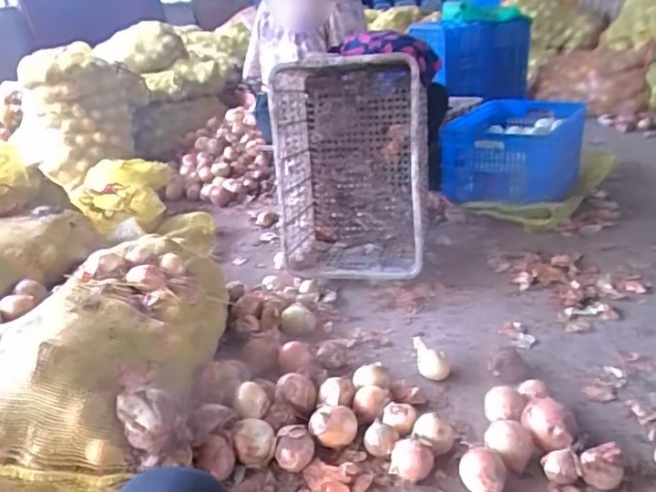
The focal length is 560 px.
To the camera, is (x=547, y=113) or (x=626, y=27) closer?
(x=547, y=113)

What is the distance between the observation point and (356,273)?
4.625ft

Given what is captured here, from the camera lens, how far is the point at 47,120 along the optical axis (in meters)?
2.11

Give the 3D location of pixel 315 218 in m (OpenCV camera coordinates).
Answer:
(-0.037, -0.083, 1.665)

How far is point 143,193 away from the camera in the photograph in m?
1.81

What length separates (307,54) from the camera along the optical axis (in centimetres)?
157.6

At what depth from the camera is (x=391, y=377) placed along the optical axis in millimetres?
1046

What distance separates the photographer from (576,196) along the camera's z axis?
1673 millimetres

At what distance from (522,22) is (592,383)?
2.13 m

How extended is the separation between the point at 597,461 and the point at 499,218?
928mm

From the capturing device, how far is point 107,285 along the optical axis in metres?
1.01

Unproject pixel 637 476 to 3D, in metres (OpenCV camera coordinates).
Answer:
(0.454, 0.339, 0.819)

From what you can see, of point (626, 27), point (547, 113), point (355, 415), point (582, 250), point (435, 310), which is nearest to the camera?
point (355, 415)

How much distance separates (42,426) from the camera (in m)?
0.76

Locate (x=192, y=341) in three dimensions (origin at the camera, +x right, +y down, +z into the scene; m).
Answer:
(-0.250, 0.176, 1.033)

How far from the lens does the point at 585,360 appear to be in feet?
3.51

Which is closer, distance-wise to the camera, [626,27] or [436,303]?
[436,303]

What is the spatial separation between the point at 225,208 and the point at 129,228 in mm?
439

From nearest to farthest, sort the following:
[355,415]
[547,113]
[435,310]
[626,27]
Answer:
[355,415]
[435,310]
[547,113]
[626,27]

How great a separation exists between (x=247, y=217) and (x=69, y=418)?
1190 millimetres

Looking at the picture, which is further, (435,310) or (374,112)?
(374,112)

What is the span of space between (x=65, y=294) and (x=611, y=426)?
944mm

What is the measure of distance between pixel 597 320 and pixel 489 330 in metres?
0.22
